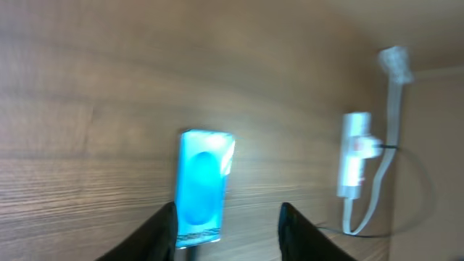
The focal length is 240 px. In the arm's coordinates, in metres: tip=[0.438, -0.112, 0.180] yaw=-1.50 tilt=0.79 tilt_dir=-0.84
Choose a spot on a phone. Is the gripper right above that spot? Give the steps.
Phone: pixel (206, 146)
Going straight down, the gripper lands at: (117, 161)
Error right in the picture ≈ 0.104 m
Error up in the picture ≈ 0.013 m
Picture right, in the arm's axes = (cos(yaw), sin(yaw)) = (cos(-1.50), sin(-1.50)) = (0.071, -0.997)
Picture up, in the arm's axes = (-sin(yaw), cos(yaw)) = (0.997, 0.071)
Move = error right * picture right + error up * picture up = 0.104 * (0.071, -0.997) + 0.013 * (0.997, 0.071) = (0.020, -0.103) m
Target = tip + move = (0.438, -0.112) + (0.020, -0.103) = (0.458, -0.215) m
Distance to move = sqrt(0.020^2 + (-0.103)^2) = 0.105 m
Lined up (within 0.02 m)? 0.105 >= 0.02, so no
